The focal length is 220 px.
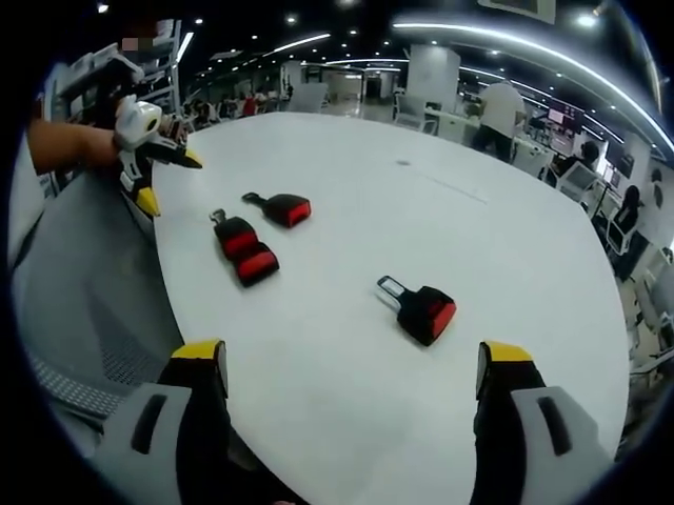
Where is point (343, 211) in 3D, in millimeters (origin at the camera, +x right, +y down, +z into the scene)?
(0, -70, 382)

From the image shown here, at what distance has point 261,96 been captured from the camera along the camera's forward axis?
4130 millimetres

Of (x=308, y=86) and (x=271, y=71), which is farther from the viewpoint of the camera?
(x=271, y=71)

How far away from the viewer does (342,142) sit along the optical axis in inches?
29.67

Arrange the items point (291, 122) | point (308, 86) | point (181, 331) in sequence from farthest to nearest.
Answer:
point (308, 86), point (291, 122), point (181, 331)

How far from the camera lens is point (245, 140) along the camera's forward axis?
0.860 metres

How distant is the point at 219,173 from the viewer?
0.552m

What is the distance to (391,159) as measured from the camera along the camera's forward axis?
0.624m

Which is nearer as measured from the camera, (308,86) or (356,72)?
(308,86)

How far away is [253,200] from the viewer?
401 millimetres

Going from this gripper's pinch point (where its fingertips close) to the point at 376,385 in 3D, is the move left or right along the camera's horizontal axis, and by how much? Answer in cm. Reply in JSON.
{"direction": "right", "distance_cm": 2.5}

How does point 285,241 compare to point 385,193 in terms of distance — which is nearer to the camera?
point 285,241

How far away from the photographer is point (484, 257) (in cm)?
30.4

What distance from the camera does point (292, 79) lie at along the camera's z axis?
181.59 inches

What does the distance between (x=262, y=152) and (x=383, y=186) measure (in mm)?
469

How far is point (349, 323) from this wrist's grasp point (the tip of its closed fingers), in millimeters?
95

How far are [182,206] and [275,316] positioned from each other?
15.11 inches

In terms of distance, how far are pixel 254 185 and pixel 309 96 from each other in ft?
4.920

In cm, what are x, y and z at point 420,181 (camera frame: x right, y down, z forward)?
(19.0, -17.5, 51.3)

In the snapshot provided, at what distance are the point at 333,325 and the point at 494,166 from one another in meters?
0.948

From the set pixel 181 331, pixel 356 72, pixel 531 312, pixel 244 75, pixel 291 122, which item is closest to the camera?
pixel 181 331

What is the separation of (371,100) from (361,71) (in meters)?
0.981

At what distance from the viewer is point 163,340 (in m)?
0.183

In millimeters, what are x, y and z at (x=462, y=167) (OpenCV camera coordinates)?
(404, -287, 646)

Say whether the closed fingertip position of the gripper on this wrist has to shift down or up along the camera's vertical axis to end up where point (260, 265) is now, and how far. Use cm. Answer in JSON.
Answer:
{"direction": "up", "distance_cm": 4.6}

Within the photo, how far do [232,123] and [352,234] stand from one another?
175.3 cm

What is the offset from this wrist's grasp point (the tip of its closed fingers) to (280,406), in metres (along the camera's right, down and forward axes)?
(-0.057, 0.069, 0.026)
